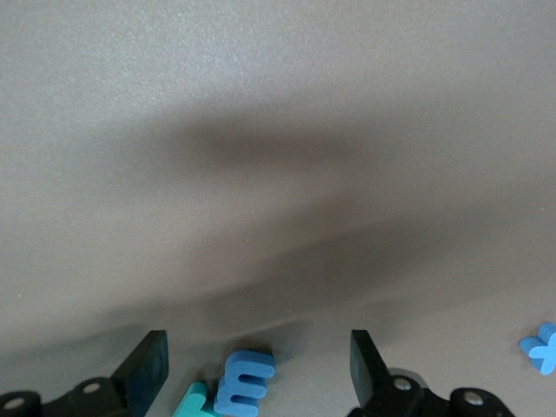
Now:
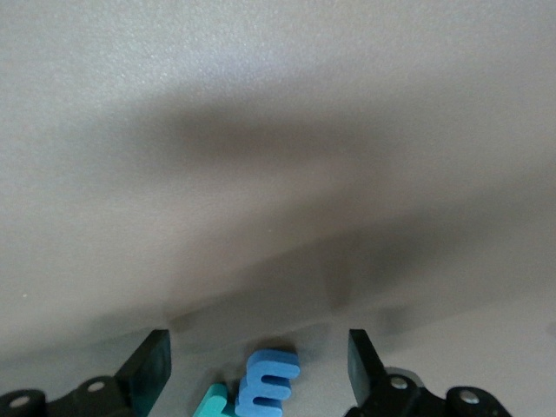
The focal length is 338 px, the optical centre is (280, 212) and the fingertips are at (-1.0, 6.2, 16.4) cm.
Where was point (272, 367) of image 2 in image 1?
[249, 367]
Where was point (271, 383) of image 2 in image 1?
[248, 382]
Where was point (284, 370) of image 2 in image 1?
[260, 370]
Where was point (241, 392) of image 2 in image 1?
[219, 390]
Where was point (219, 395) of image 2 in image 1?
[199, 393]
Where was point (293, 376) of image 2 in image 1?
[268, 376]
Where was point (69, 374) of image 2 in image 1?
[65, 372]
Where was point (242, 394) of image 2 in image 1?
[221, 392]
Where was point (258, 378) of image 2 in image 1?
[235, 377]
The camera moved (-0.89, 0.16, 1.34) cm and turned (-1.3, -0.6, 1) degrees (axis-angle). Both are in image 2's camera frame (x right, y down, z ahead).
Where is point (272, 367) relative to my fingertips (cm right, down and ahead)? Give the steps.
In image 1: (249, 367)
Lens distortion: small
Without the rotation = (249, 367) rotated by (1.3, 0.6, -1) degrees = (255, 358)
Parallax in x = 255 - 272 = -17 px
Pixels from centre = 255 - 280 = -25 px
Depth = (focal length * move right - pixels from centre * move ahead) / parallax = (338 * (-0.89) - (-25) * 1.34) / (-17) = (-300.82 - (-33.5)) / (-17) = -267.32 / (-17) = 15.7 cm
Right of the camera = (x - centre x) * depth / focal length = (272 - 280) * 15.7 / 338 = -0.4 cm
Down from the camera = (y - centre y) * depth / focal length = (367 - 212) * 15.7 / 338 = 7.2 cm
Offset = (right, down, depth) - fingertips = (-0.4, 7.2, 15.7) - (-1.0, 6.2, 16.4) = (0.6, 1.0, -0.7) cm
Would closing now pinch that exact spot? maybe
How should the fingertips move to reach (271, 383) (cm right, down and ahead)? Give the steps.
In image 1: (248, 382)
Lens distortion: small
Without the rotation = (248, 382) rotated by (1.3, 0.6, -1) degrees = (255, 373)
Parallax in x = 255 - 271 = -16 px
Pixels from centre = 255 - 280 = -25 px
Depth = (focal length * move right - pixels from centre * move ahead) / parallax = (338 * (-0.89) - (-25) * 1.34) / (-16) = (-300.82 - (-33.5)) / (-16) = -267.32 / (-16) = 16.7 cm
Right of the camera = (x - centre x) * depth / focal length = (271 - 280) * 16.7 / 338 = -0.4 cm
Down from the camera = (y - centre y) * depth / focal length = (383 - 212) * 16.7 / 338 = 8.4 cm
Offset = (right, down, depth) - fingertips = (-0.4, 8.4, 16.7) - (-1.0, 6.2, 16.4) = (0.6, 2.2, 0.3) cm
Would closing now pinch that exact spot? no
